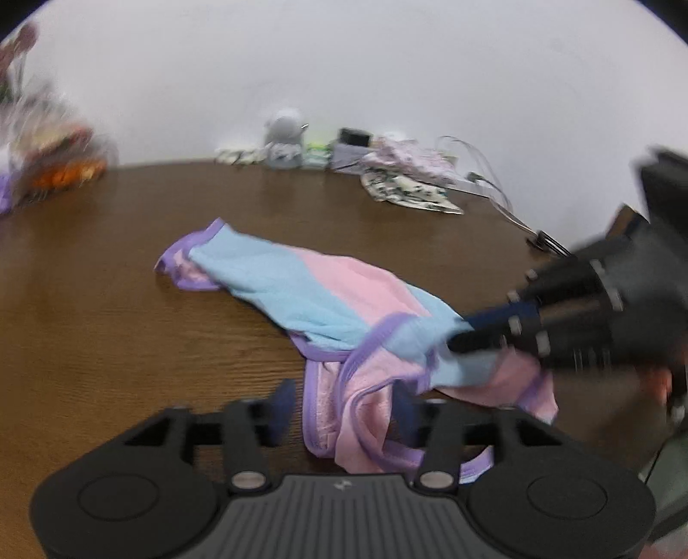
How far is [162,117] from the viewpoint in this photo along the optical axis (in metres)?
0.54

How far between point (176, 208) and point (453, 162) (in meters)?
0.64

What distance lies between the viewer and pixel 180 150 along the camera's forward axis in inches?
23.74

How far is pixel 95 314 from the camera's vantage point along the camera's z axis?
0.800ft

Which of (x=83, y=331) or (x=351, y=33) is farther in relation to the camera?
(x=351, y=33)

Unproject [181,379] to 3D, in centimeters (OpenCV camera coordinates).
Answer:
(-12.5, 5.4, 21.9)

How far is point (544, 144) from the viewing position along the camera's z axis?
0.74 meters

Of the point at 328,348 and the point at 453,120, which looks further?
the point at 453,120

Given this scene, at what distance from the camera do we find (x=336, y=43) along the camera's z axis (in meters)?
0.52

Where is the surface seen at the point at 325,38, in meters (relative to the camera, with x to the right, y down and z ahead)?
(-0.045, -0.573, 0.508)

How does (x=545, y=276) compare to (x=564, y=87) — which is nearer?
(x=545, y=276)

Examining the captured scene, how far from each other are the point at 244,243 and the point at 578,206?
1146mm

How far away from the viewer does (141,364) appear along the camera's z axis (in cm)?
21.9

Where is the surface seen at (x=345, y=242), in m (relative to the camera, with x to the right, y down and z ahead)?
(-0.001, -0.088, 0.427)

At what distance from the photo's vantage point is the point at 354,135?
2.082 ft

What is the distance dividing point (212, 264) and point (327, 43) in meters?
0.57

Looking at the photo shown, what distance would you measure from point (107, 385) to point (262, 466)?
0.21 m

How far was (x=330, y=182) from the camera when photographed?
621 millimetres

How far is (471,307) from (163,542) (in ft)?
1.22

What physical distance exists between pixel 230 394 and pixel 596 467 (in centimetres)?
22.2

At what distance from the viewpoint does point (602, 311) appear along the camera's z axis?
0.475 ft

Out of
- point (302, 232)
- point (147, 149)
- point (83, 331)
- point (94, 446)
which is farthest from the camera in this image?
point (147, 149)

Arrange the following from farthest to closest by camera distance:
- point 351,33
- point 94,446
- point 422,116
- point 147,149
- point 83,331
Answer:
point 422,116
point 147,149
point 351,33
point 83,331
point 94,446
